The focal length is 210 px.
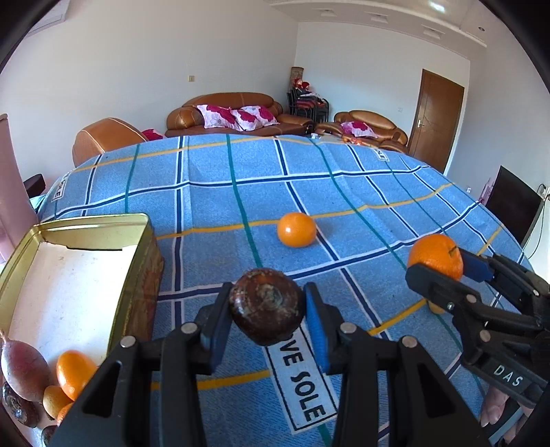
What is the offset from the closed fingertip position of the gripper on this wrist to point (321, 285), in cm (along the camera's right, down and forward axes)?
(4.7, 1.0, 4.9)

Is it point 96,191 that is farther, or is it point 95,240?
point 96,191

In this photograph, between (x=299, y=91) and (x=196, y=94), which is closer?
(x=196, y=94)

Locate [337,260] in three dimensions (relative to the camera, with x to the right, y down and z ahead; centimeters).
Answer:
(6.9, 2.6, 20.4)

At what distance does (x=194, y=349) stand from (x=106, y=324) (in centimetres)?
11.8

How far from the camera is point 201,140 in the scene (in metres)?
0.30

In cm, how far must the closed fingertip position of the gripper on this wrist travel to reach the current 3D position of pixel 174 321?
8.0

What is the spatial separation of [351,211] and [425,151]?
4.17 meters

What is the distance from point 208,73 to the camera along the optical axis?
83.76 inches

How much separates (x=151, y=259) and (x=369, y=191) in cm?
32.2

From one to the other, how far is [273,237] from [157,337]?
151 millimetres

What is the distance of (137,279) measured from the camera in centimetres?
12.1

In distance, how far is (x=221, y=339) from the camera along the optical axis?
82mm

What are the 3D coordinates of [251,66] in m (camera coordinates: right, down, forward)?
(-0.282, -2.716, 2.576)

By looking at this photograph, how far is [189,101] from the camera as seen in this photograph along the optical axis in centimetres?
211.7

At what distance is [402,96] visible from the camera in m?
2.60

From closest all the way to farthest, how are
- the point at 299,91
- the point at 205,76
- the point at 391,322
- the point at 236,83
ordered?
the point at 391,322 < the point at 205,76 < the point at 236,83 < the point at 299,91

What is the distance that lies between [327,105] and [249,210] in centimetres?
411.8

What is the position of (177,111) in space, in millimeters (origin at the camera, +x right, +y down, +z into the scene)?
(-1065, -1435, 1977)

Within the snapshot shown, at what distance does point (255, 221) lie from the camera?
9.42 inches

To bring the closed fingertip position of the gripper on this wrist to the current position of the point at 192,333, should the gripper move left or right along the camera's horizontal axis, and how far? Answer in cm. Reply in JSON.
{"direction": "left", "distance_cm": 3.0}

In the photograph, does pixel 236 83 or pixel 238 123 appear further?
pixel 236 83

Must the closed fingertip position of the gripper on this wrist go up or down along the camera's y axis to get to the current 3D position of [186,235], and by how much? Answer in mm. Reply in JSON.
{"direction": "up", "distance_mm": 35}

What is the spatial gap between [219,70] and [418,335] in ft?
10.77

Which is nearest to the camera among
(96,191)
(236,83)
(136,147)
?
(96,191)

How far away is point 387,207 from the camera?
0.962ft

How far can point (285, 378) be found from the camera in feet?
0.38
